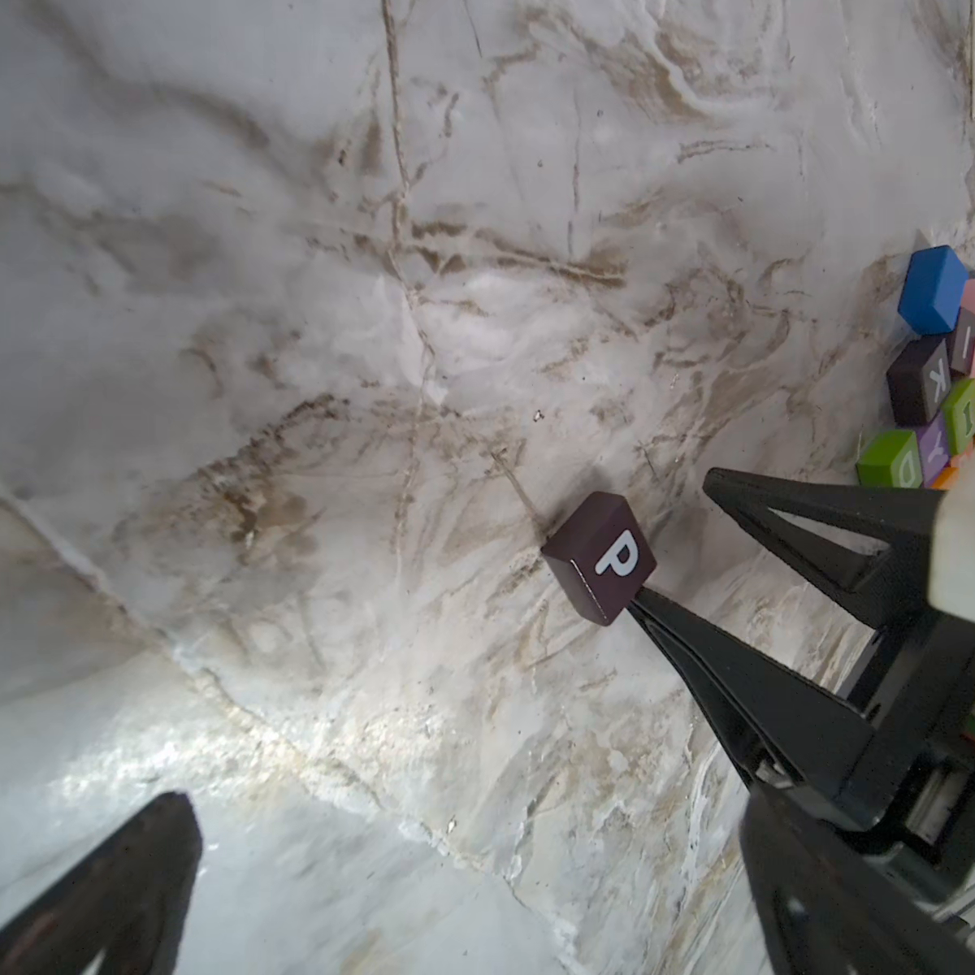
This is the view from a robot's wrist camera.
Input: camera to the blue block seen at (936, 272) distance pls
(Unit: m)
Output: 0.267
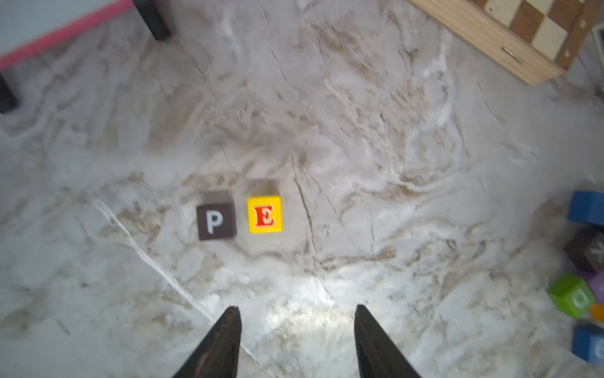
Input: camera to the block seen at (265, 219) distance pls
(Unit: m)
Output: 0.182
